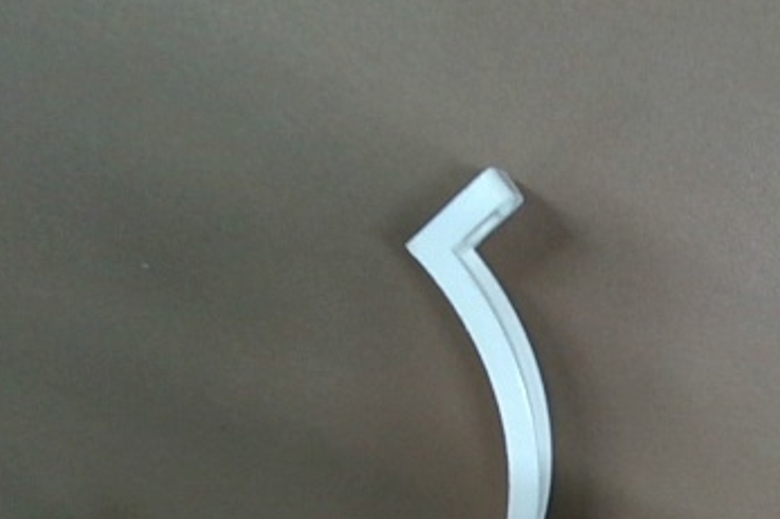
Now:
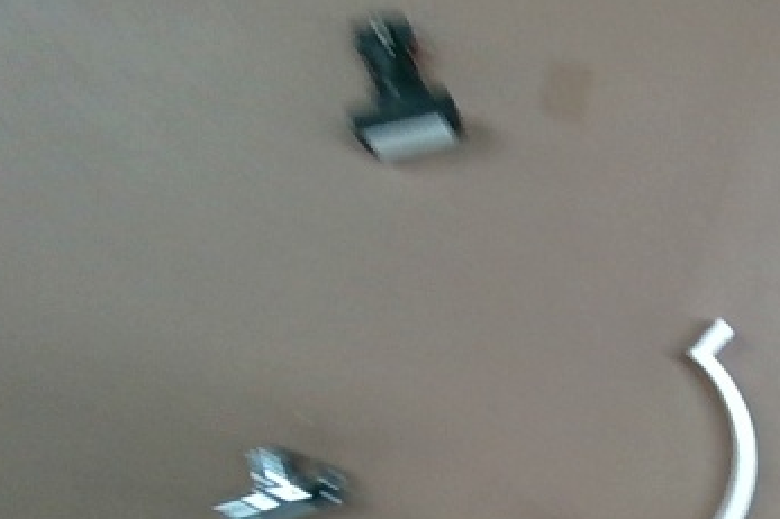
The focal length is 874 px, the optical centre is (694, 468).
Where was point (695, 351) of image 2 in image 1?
[423, 235]
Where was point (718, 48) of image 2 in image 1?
out of view
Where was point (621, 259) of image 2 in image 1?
out of view
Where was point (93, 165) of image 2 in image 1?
out of view
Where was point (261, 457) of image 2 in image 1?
out of view
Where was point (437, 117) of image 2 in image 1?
out of view
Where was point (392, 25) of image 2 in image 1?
out of view
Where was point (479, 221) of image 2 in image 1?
out of view
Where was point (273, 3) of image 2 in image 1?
out of view
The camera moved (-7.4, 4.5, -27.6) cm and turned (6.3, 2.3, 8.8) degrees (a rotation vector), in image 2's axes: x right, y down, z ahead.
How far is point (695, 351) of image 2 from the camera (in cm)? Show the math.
Same point in image 1: (423, 235)
Lens distortion: small
Corrected for the turn = (423, 235) rotated by (-6.3, -2.3, -8.8) degrees = (365, 379)
Parallax in x = 365 - 695 = -330 px
Pixels from centre = 365 - 694 = -329 px
Depth = (focal length * move right - pixels from centre * move ahead) / parallax = (874 * (-7.4) - (-329) * (-27.6)) / (-330) = (-6467.6 - 9080.4) / (-330) = -15548 / (-330) = 47.1 cm
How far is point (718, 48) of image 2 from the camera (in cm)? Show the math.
Same point in image 1: out of view, so can't triangulate
Depth ≈ 46.4 cm
